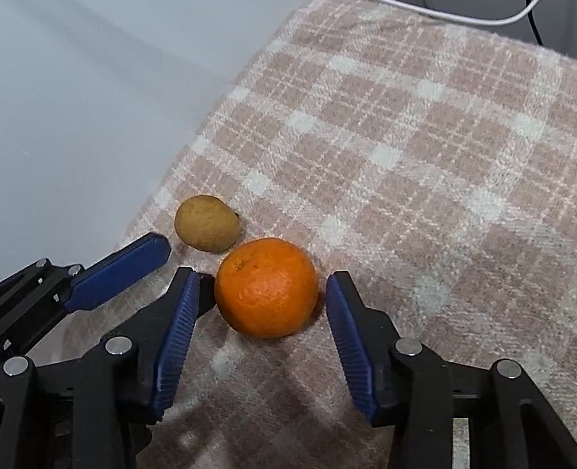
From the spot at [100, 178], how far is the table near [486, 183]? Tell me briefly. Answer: 194 mm or so.
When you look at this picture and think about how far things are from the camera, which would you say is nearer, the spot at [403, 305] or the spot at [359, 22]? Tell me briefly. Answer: The spot at [403, 305] is in front.
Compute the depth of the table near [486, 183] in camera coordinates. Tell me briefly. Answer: Somewhere near 113 mm.
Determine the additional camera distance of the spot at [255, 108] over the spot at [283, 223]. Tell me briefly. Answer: About 31 mm further away.
